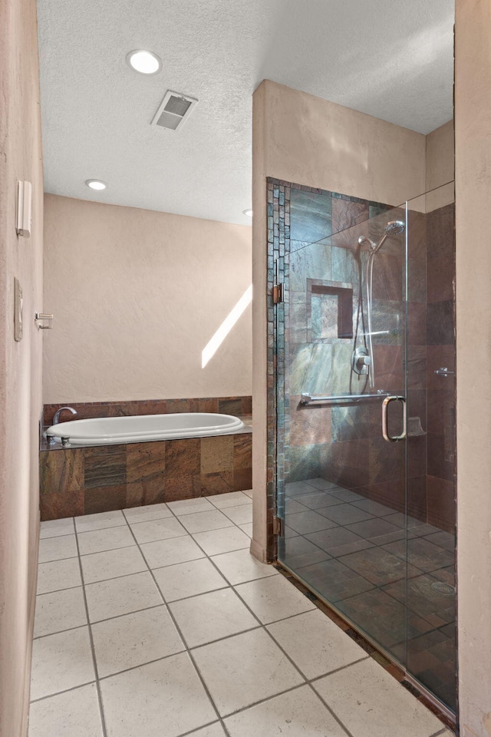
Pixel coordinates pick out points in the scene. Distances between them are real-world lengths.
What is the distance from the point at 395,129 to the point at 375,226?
1.39 m

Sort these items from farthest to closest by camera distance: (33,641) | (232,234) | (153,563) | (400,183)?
(232,234) > (400,183) > (153,563) > (33,641)

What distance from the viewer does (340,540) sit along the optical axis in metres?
1.83

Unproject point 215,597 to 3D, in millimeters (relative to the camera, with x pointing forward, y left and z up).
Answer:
(1884, 136, -1054)

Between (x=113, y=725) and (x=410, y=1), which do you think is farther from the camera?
(x=410, y=1)

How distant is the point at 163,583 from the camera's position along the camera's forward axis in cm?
202

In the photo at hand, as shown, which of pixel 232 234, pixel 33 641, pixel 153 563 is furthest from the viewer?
pixel 232 234

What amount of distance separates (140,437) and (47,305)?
164 cm

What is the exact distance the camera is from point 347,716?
1.25 meters

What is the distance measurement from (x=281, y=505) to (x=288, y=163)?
182 centimetres

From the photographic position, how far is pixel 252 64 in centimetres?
207

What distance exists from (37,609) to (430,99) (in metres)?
3.32

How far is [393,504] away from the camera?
158cm

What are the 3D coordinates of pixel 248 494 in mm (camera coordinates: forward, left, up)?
(3363, -28, -1037)

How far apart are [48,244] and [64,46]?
6.83 ft

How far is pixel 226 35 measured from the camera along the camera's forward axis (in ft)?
6.25

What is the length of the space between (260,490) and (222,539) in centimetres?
52

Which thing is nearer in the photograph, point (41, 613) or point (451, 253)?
point (451, 253)

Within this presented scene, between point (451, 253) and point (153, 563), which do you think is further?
point (153, 563)

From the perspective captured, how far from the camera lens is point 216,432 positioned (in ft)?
11.2

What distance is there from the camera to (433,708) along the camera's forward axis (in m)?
1.28

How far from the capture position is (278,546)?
2.19 m

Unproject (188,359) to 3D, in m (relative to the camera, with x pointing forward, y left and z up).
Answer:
(4.38, 0.61, 0.09)
